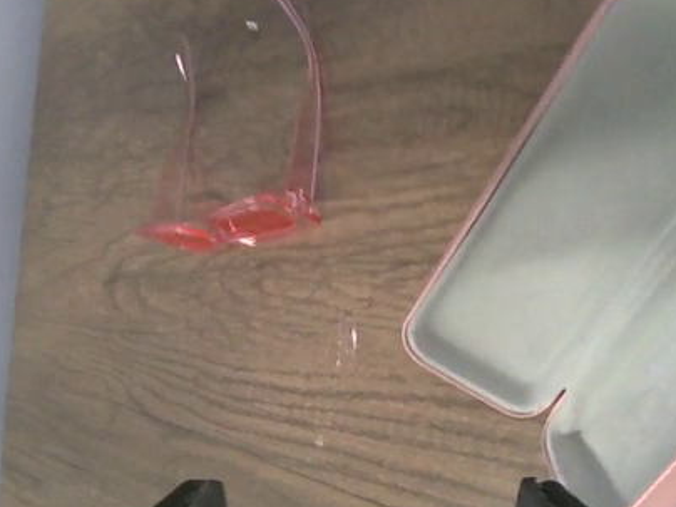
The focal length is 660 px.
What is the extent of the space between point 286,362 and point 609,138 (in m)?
0.228

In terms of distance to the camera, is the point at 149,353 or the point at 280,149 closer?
the point at 280,149

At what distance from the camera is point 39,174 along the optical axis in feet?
2.287

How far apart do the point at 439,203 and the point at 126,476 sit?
0.349 m

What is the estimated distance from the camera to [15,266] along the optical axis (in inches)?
30.00

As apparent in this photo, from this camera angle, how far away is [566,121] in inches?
9.34

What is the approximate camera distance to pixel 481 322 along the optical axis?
26.8 cm

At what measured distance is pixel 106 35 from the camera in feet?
2.013

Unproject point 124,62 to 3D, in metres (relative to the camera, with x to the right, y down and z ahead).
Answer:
(-0.186, -0.166, 0.581)

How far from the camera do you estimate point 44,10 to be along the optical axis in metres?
0.730

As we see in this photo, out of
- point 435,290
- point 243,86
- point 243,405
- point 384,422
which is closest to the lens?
point 435,290

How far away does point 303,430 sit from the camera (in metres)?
0.375

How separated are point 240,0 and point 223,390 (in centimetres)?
26.9

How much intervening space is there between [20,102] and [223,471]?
1.816 ft

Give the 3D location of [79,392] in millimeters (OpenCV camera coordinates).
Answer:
(-229, 124, 581)

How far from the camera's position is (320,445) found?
36.5 cm

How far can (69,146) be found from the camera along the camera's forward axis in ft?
2.126

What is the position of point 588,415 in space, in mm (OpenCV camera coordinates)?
(98, 64, 250)

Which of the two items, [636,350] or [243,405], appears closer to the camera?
[636,350]

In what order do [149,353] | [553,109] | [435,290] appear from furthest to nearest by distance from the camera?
[149,353] > [435,290] > [553,109]

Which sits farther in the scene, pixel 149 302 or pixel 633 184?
pixel 149 302

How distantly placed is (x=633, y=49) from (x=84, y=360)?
1.676 ft

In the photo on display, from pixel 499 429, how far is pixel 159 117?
1.222ft
